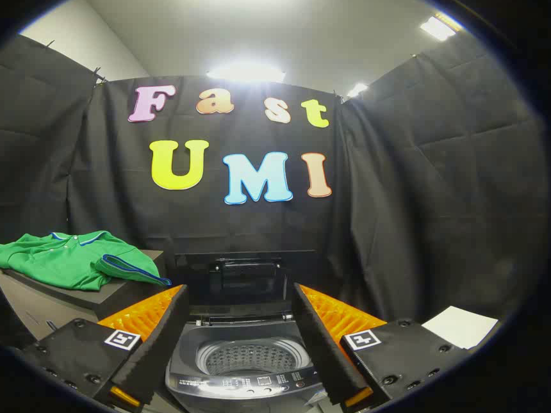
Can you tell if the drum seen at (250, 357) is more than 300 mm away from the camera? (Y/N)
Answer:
Y
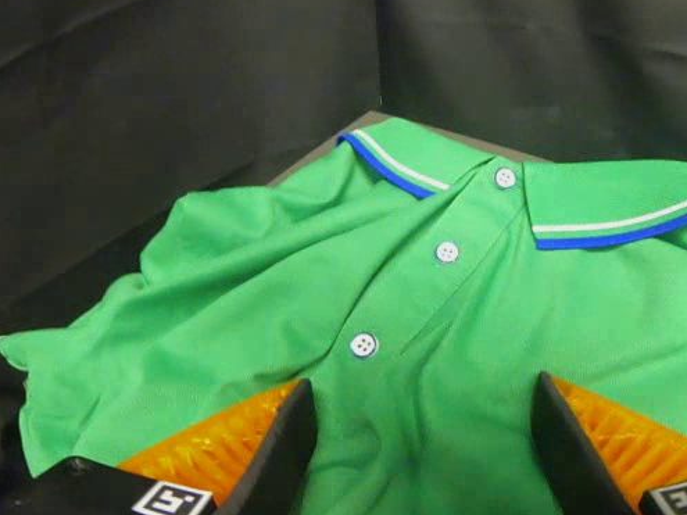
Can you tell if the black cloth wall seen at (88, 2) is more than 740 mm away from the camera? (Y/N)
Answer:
N
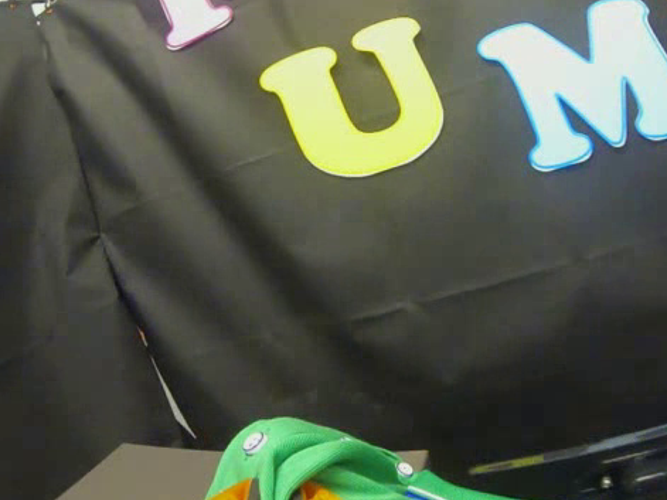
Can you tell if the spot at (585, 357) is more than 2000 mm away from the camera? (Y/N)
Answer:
N
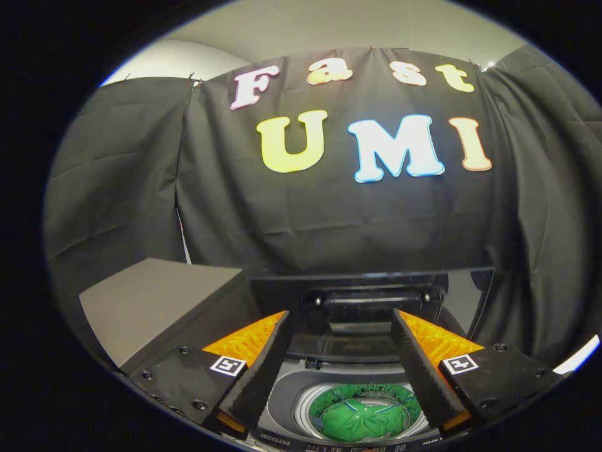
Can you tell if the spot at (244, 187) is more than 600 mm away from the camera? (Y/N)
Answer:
Y
